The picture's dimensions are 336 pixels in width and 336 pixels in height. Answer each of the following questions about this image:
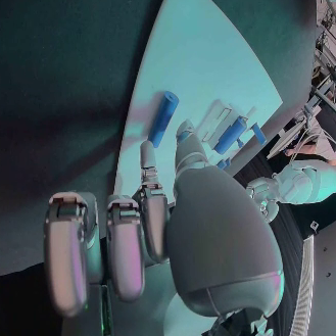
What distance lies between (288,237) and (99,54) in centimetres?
278.5

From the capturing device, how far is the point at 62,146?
10.5 centimetres

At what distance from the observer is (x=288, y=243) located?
1582 millimetres

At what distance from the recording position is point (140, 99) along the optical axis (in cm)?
11.4

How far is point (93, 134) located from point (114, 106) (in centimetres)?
2.9

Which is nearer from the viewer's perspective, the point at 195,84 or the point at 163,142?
the point at 195,84

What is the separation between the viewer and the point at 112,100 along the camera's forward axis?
0.104 m

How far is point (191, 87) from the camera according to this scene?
0.426 feet

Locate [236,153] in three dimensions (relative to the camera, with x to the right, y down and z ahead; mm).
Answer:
(213, -38, 397)

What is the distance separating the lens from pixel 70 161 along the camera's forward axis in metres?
0.122

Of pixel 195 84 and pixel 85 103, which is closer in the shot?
pixel 85 103

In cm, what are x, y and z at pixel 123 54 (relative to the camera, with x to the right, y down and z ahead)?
(-3.1, -6.3, 8.2)

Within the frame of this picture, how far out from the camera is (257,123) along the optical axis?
0.288 meters

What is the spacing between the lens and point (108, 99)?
0.332 ft

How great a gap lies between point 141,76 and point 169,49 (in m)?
0.027

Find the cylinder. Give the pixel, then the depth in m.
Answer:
[164,119], 0.124 m

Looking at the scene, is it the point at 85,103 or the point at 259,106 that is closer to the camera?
the point at 85,103

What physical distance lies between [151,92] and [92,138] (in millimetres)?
64
